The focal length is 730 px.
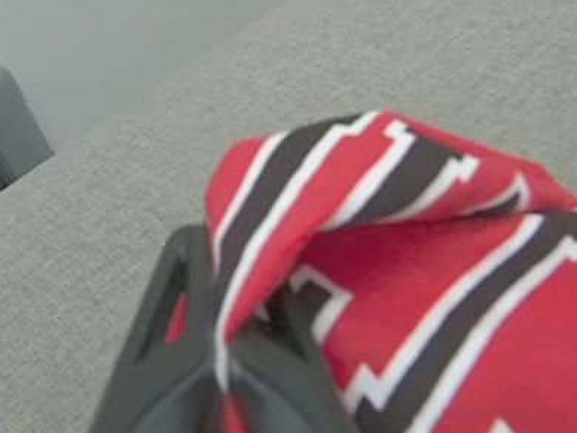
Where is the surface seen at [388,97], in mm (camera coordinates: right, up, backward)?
(37, 44, -270)

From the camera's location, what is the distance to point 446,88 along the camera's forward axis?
0.268 m

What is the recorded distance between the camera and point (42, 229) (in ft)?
0.864

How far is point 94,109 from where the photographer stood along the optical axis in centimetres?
64.0

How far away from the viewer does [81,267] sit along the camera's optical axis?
242 mm

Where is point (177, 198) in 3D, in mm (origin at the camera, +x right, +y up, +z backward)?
(-38, 7, -253)

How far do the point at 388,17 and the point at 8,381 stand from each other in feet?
0.675

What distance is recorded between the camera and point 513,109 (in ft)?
0.833

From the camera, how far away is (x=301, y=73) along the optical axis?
0.292m

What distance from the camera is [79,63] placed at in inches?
23.75

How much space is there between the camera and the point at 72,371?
21.3 centimetres

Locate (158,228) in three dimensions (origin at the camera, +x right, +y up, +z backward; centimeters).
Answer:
(-4.4, -0.4, -24.5)

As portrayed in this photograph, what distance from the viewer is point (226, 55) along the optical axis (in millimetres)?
320
